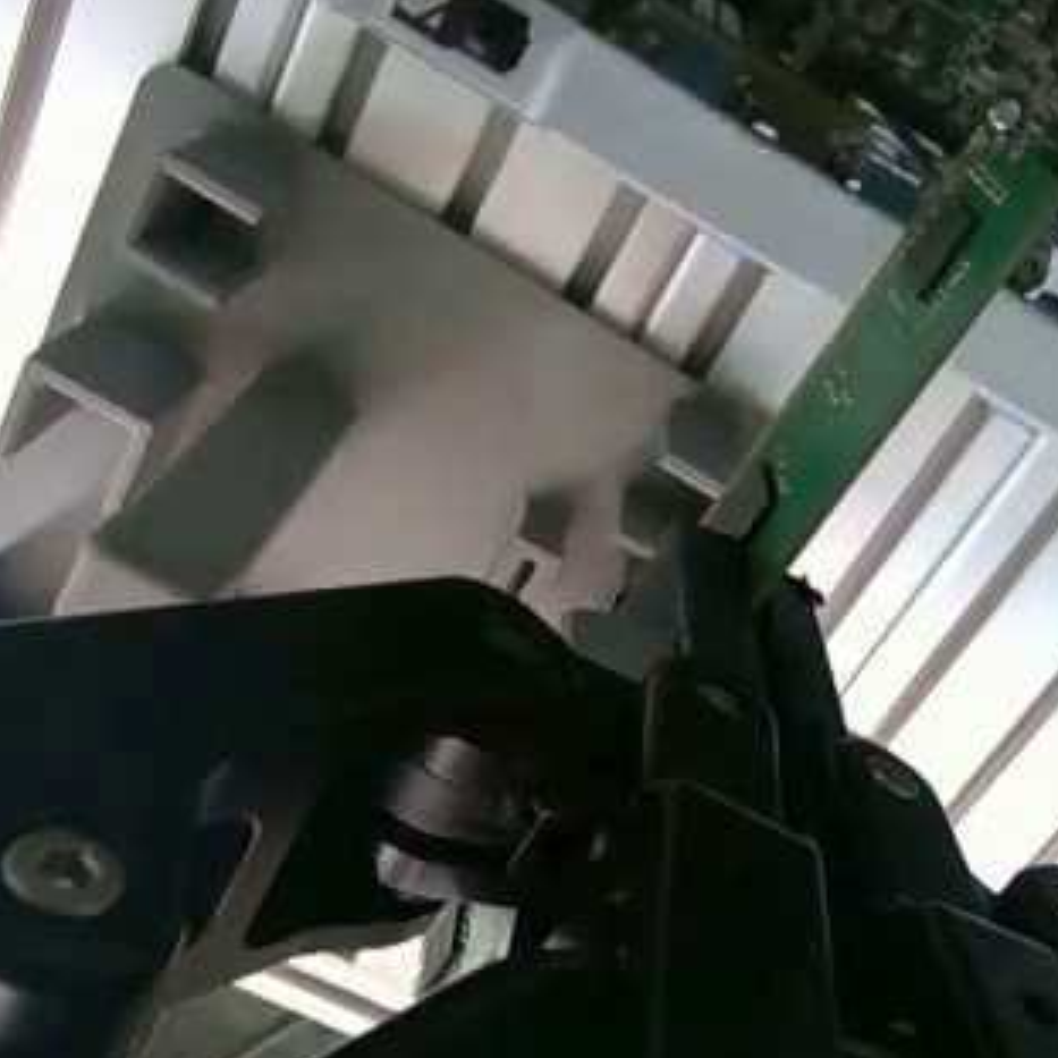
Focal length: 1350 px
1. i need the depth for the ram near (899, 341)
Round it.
16 cm
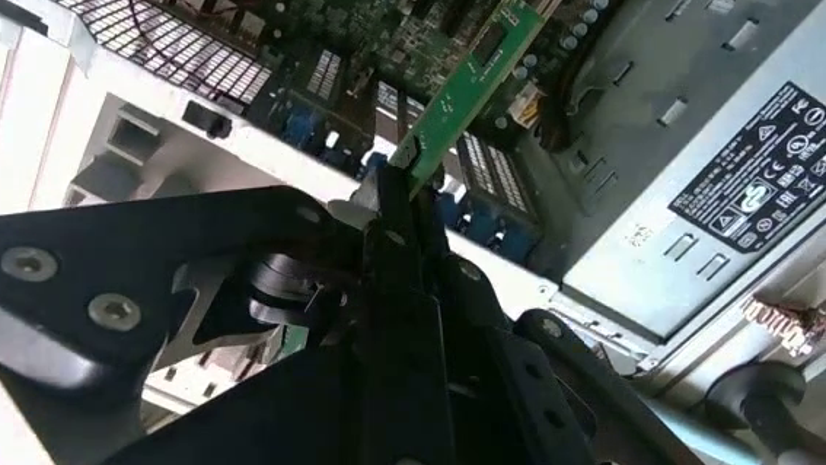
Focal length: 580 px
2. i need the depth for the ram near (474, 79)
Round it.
16 cm
